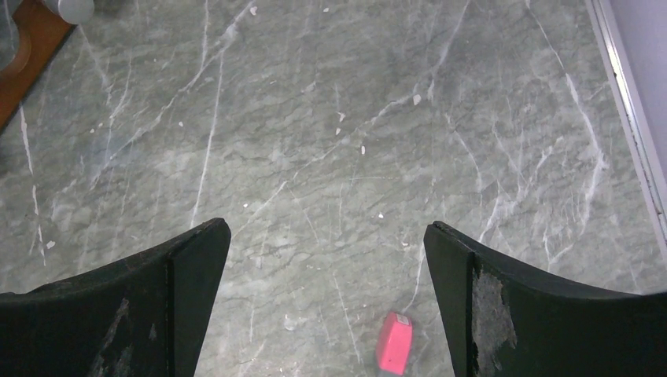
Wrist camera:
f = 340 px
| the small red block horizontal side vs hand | right |
